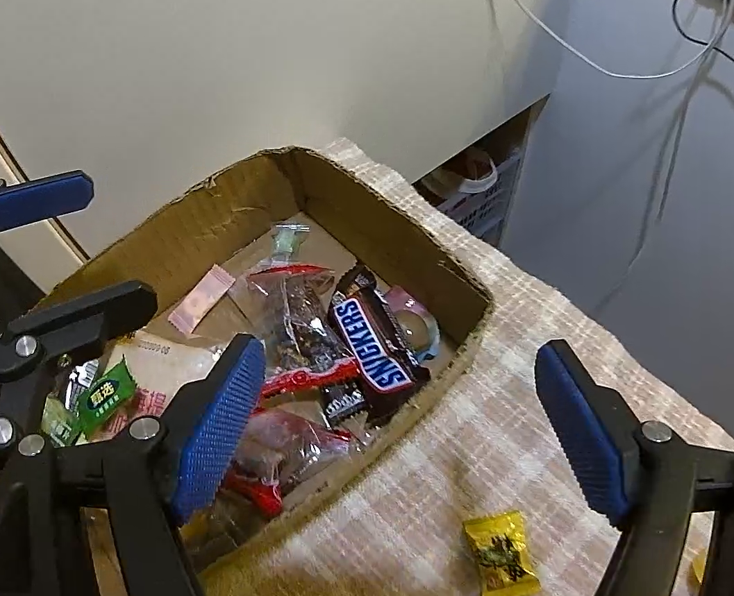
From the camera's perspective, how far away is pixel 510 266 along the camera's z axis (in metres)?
0.259

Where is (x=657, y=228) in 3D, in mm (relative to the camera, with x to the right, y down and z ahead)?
(445, -91, 540)

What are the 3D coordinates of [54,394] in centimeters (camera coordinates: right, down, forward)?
(-17.7, 6.2, 19.1)

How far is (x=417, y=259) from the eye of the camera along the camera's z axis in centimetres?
21.6

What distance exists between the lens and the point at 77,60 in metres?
0.167

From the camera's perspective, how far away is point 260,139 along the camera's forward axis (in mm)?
299

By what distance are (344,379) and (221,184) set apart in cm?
13.5

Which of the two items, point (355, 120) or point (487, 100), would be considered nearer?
point (355, 120)

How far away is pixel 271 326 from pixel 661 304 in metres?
0.684

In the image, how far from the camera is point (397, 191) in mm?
295

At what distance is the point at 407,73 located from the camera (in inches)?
13.67

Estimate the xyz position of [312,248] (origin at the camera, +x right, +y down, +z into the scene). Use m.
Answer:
(-0.035, -0.031, 0.273)

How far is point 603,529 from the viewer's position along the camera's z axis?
17.3 centimetres

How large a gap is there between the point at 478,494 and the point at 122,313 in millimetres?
177

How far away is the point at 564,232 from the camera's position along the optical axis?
28.49 inches

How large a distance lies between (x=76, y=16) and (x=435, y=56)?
315mm

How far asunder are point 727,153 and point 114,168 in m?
0.642

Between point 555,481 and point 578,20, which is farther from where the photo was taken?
point 578,20

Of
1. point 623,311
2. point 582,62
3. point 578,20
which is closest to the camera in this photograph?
point 578,20

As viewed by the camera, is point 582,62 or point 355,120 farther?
point 582,62

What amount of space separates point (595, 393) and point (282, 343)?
156 millimetres

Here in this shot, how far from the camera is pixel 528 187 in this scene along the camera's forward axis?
73.3 cm

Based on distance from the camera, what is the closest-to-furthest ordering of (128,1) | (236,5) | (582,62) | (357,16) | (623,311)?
(128,1) → (236,5) → (357,16) → (582,62) → (623,311)
